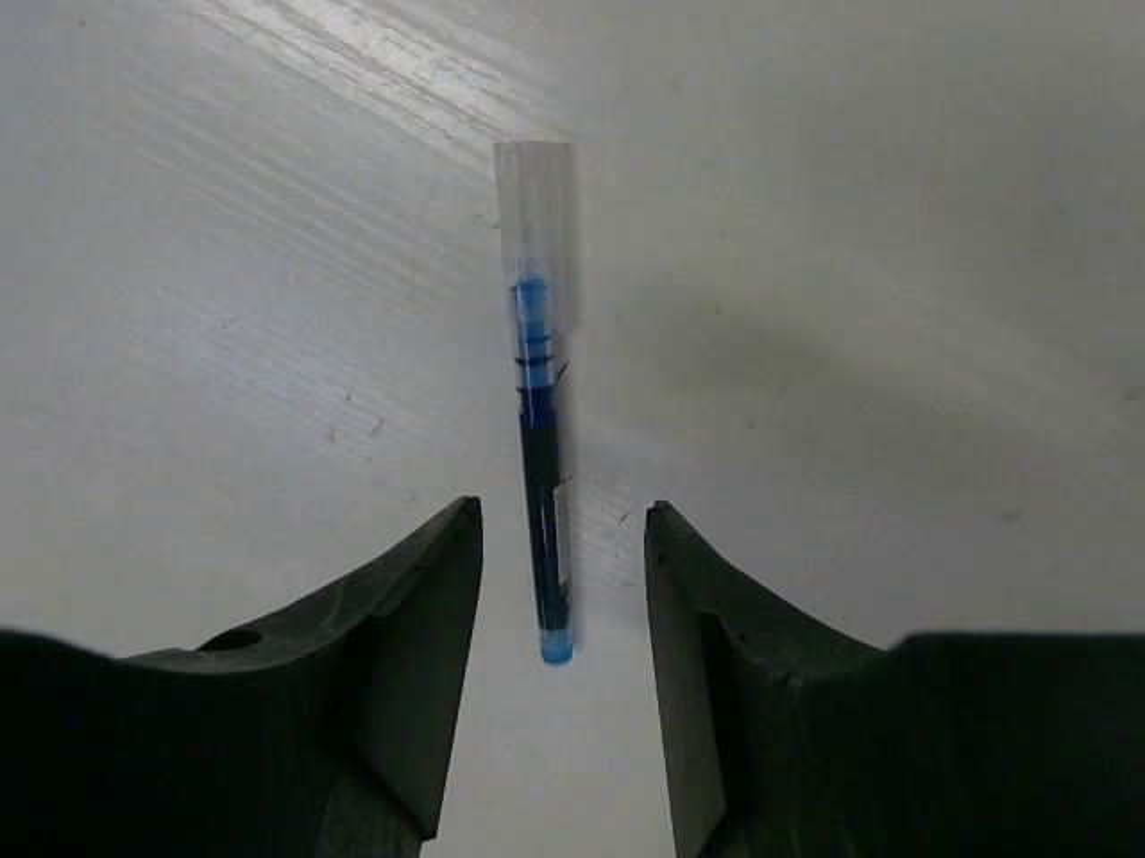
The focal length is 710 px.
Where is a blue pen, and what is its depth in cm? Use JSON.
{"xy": [534, 170], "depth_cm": 15.8}
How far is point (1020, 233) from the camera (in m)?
0.15
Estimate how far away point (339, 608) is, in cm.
8.7
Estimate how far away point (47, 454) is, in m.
0.20
